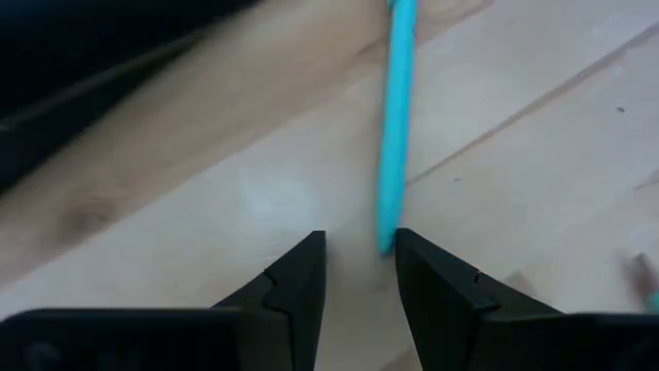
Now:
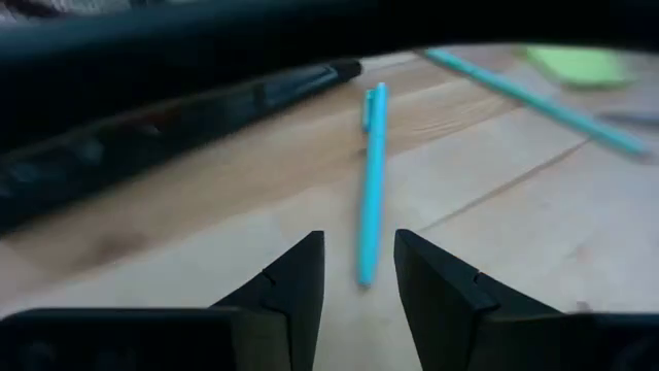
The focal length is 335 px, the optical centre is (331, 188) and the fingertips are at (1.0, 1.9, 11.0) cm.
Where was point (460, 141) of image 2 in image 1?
out of view
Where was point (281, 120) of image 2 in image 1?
[262, 6]
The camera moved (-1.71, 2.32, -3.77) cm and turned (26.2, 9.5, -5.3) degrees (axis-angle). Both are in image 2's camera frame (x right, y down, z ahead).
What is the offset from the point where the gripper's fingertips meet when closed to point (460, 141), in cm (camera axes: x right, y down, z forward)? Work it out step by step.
Same point in image 1: out of view, so can't triangulate
Depth ≈ 20.1 cm
Right of the camera = (x - centre x) · depth / focal length = (460 - 331) · 20.1 / 335 = 7.7 cm
Down from the camera = (y - centre y) · depth / focal length = (141 - 188) · 20.1 / 335 = -2.8 cm
Offset = (right, down, depth) - fingertips = (7.7, -2.8, 20.1) - (1.0, 1.9, 11.0) = (6.7, -4.7, 9.1) cm
Is that point where the fingertips would close? no
